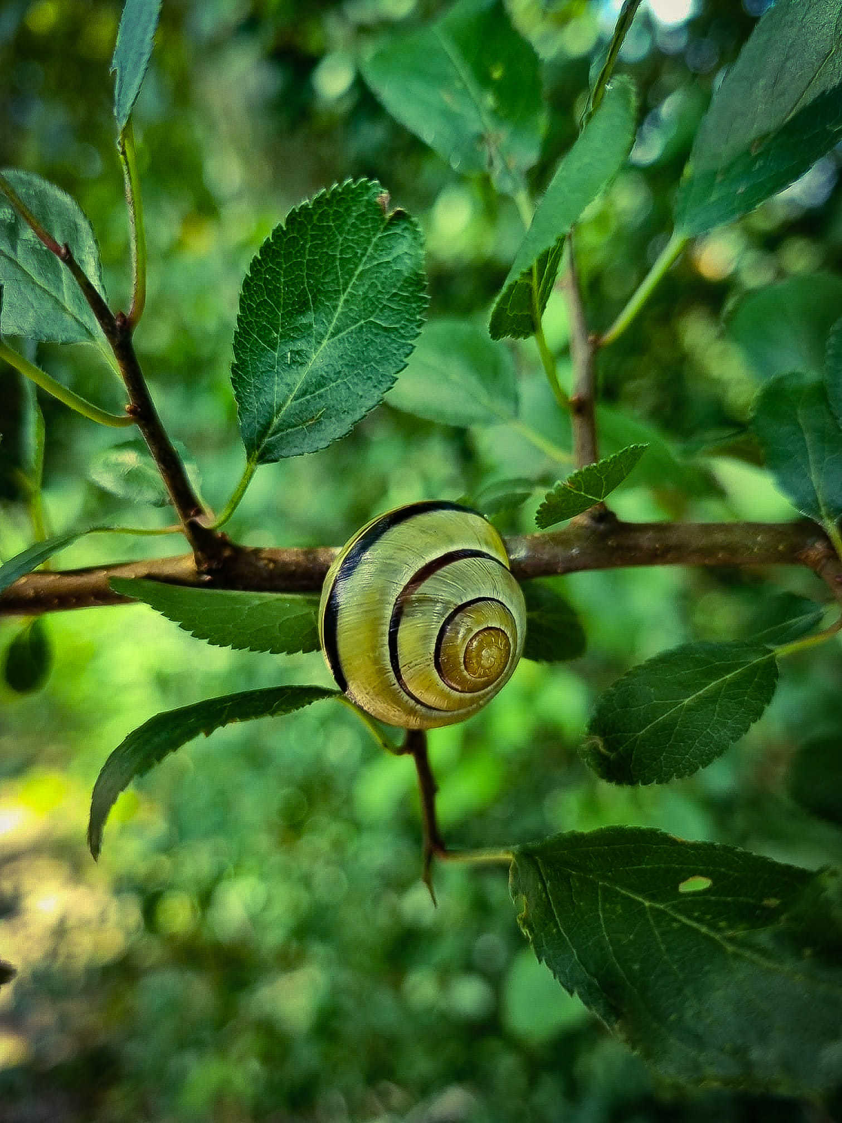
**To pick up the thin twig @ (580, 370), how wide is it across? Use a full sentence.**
A gripper closing on the thin twig @ (580, 370) needs an opening of about 0.2 centimetres.

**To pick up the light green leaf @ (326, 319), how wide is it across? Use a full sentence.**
A gripper closing on the light green leaf @ (326, 319) needs an opening of about 1.6 centimetres.

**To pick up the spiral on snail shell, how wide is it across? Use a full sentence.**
A gripper closing on the spiral on snail shell needs an opening of about 2.0 centimetres.

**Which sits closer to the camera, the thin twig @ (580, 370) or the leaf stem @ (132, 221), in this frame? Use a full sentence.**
Of the thin twig @ (580, 370) and the leaf stem @ (132, 221), the camera is closer to the leaf stem.

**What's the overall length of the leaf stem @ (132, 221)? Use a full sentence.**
The longest side of the leaf stem @ (132, 221) is approximately 1.7 centimetres.

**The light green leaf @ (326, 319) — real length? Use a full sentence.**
The overall length of the light green leaf @ (326, 319) works out to 2.7 centimetres.

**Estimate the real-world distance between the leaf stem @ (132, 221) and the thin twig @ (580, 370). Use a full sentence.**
A string stretched from the leaf stem @ (132, 221) to the thin twig @ (580, 370) would measure 4.9 centimetres.

